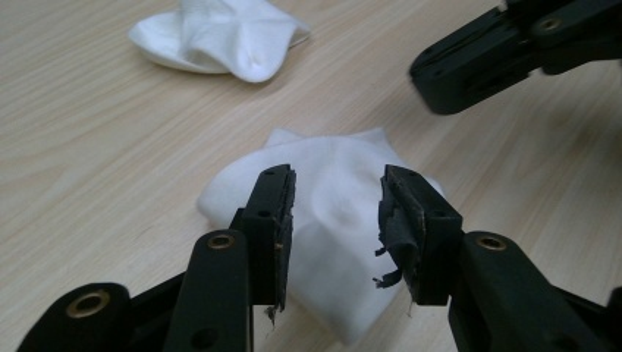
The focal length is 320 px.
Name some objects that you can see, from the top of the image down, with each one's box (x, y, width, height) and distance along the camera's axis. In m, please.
1. white cloth: [129, 0, 181, 82], 0.200 m
2. white cloth: [198, 129, 207, 216], 0.115 m

